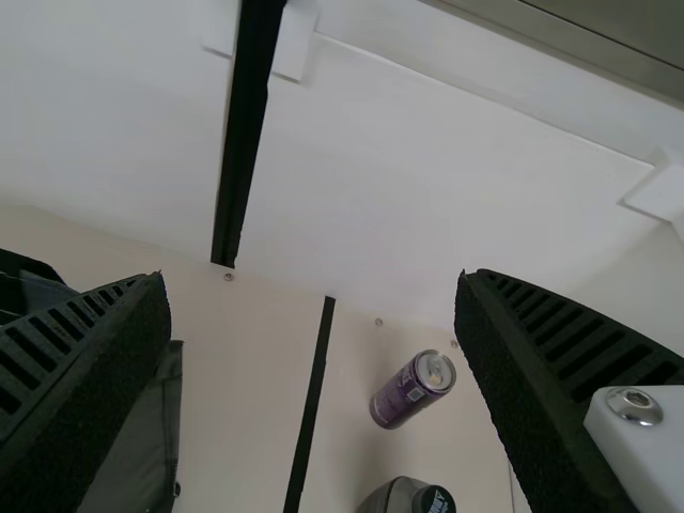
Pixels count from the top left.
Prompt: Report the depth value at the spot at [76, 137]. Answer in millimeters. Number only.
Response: 518

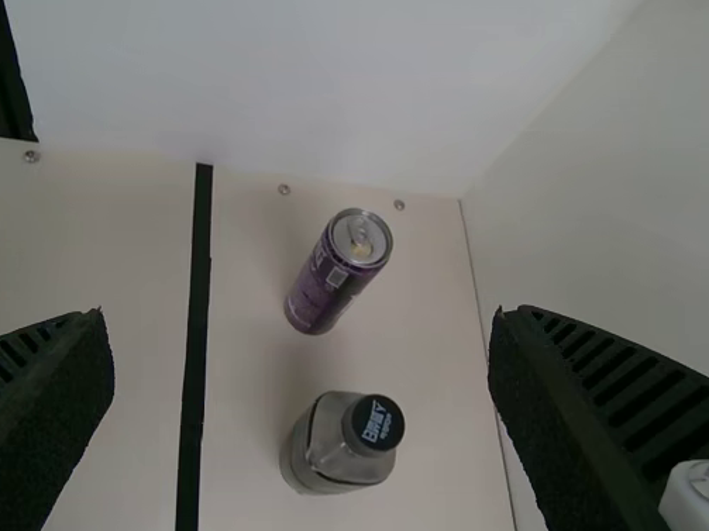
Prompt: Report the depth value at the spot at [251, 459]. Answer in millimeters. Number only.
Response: 481

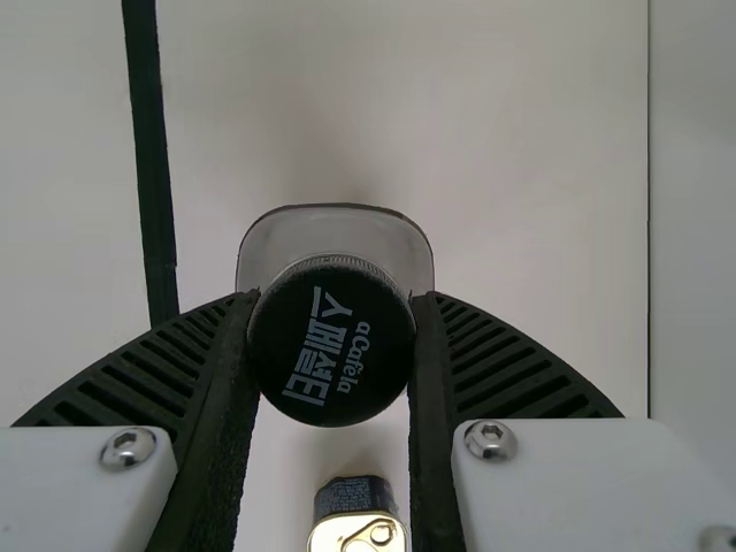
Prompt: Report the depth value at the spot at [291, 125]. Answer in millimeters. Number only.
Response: 275

